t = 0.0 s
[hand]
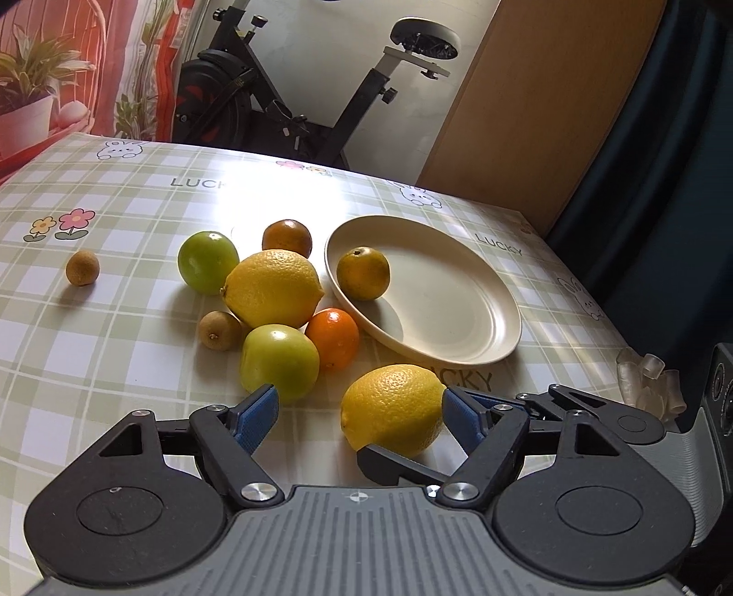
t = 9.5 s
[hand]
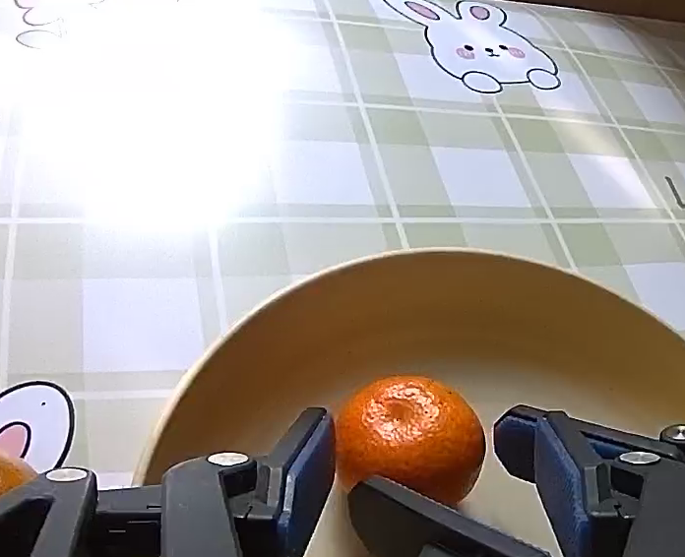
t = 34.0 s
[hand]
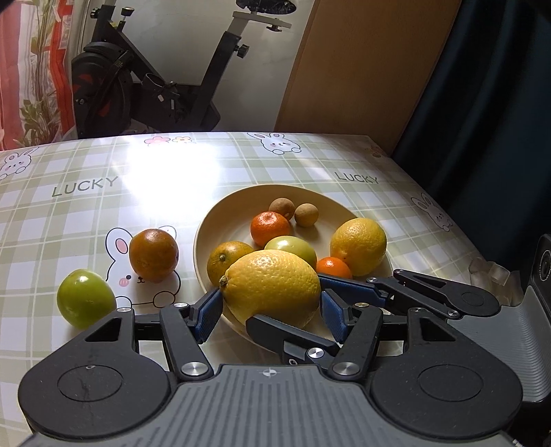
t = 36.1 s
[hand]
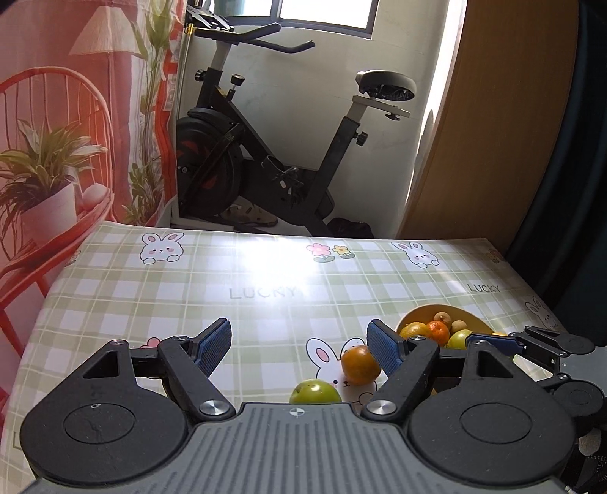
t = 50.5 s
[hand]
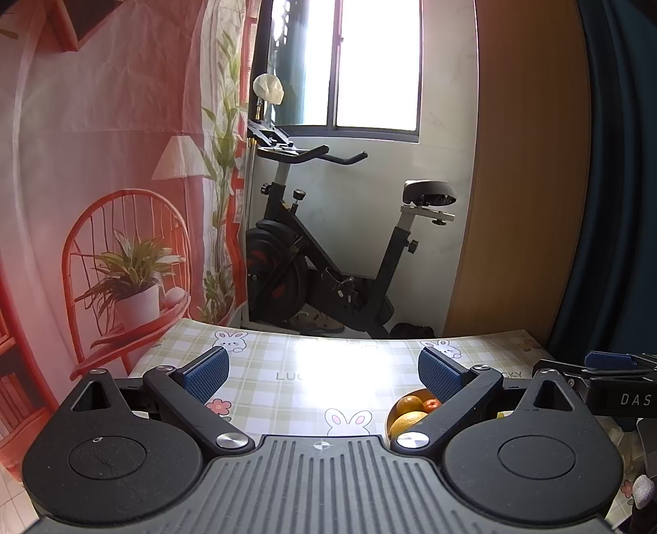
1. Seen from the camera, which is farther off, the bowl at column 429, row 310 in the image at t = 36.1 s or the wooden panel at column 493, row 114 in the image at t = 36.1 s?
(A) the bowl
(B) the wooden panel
B
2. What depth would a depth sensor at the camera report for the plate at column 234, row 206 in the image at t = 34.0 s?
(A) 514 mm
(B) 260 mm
B
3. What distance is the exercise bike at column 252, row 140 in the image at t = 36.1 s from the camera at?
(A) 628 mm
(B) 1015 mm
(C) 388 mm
B
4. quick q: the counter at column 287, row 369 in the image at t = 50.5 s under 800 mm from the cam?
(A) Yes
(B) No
A
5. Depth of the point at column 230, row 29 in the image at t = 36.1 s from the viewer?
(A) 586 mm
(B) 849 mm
B
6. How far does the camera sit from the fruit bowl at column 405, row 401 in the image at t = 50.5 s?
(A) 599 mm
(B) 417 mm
B
